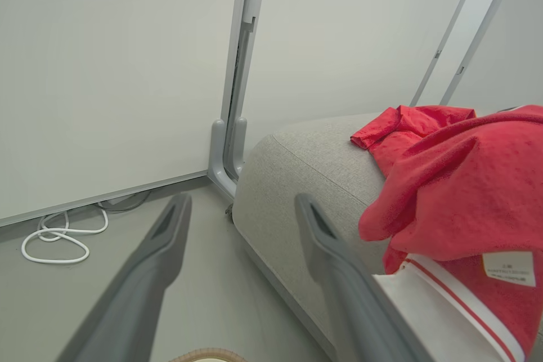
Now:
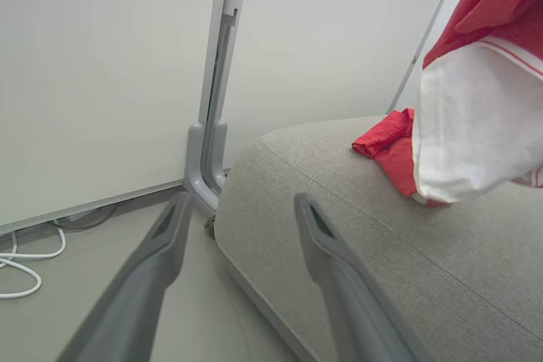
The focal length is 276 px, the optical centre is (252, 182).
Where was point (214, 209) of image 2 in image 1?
[233, 196]
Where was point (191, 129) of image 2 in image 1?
[213, 125]
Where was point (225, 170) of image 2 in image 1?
[244, 162]
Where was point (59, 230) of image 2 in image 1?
[102, 211]
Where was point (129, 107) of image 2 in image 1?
[161, 106]
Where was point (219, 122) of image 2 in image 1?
[239, 119]
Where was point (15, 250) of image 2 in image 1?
[68, 226]
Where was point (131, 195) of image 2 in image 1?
[162, 182]
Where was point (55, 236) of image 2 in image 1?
[99, 216]
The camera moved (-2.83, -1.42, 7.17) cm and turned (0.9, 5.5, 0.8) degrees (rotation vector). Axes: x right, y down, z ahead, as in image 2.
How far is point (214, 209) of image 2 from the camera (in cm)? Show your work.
Same point in image 1: (233, 196)
Lens distortion: small
With the camera's turn undone = (233, 196) rotated by (-0.9, -5.5, -0.8) degrees = (206, 201)
Parallax in x = 206 − 214 = -8 px, too small to triangulate
Depth ≈ 69.1 cm
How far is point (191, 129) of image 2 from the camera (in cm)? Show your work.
Same point in image 1: (213, 125)
Lens distortion: small
With the camera's turn undone = (213, 125) rotated by (-0.9, -5.5, -0.8) degrees = (185, 129)
Parallax in x = 185 − 191 = -6 px, too small to triangulate
Depth ≈ 67.4 cm
